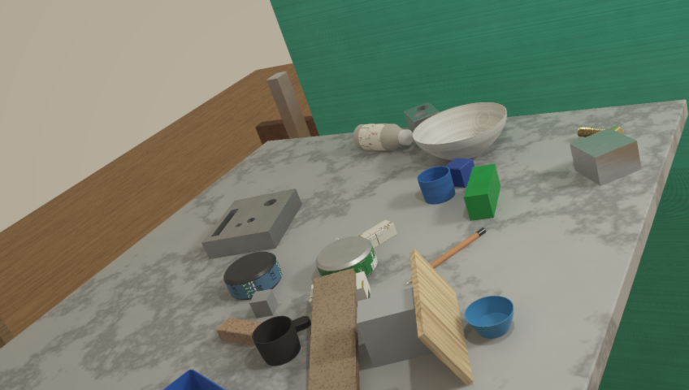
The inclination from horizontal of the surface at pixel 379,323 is 90 deg.
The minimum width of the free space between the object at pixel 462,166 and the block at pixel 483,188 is 1 inch.
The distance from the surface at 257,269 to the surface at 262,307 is 3 inches.
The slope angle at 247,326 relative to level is 0 deg.
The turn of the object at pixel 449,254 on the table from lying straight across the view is 34 deg.
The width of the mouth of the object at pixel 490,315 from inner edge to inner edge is 2 inches.
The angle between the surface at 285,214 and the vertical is 0 deg.
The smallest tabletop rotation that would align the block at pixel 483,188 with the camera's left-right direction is 72 deg.
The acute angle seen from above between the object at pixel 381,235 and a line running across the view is 31 deg.
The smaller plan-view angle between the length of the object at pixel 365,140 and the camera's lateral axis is 42 deg.
